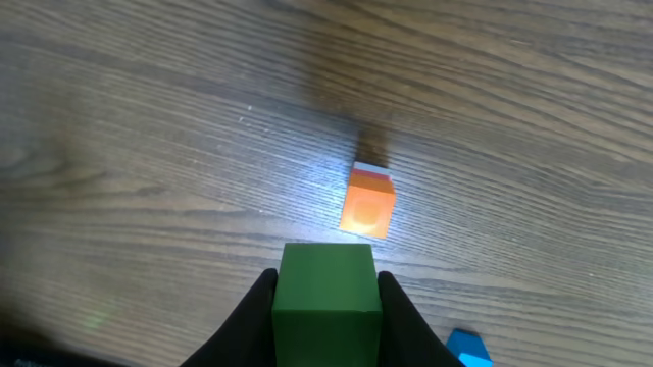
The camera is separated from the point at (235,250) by 279 mm.
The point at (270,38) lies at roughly 231 mm from the camera.
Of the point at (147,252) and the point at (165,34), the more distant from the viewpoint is the point at (147,252).
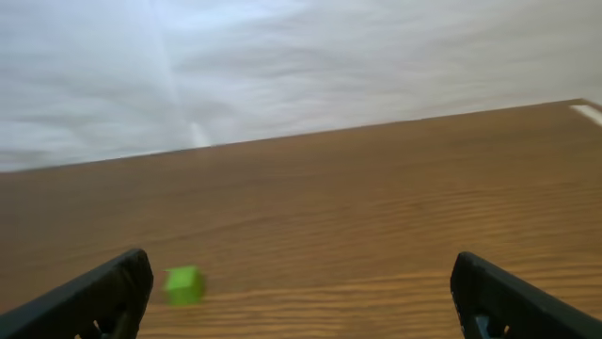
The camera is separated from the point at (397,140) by 562 mm.
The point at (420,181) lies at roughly 444 mm from the camera.
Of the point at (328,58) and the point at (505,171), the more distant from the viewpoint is the point at (328,58).
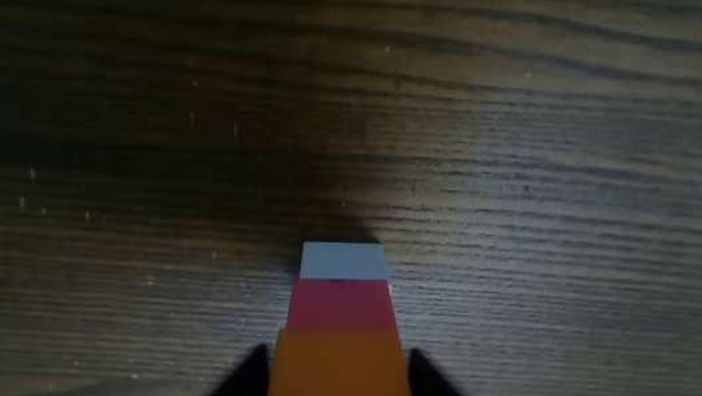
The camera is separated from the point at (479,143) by 134 mm.
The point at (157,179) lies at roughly 132 mm from the camera.
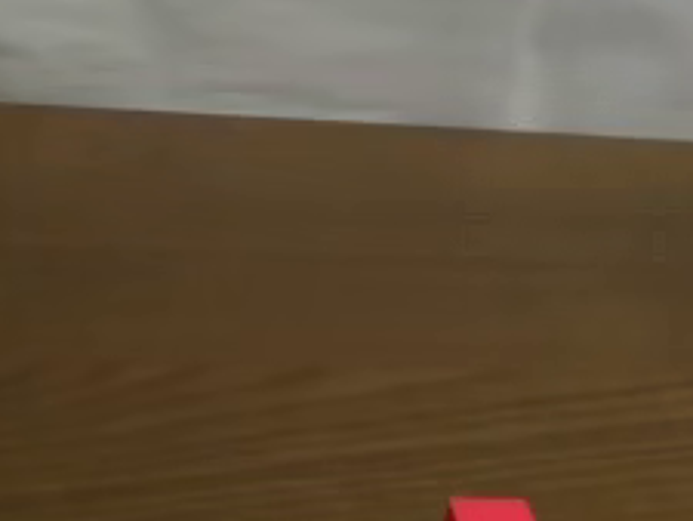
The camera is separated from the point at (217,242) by 507 mm.
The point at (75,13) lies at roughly 599 mm from the camera.
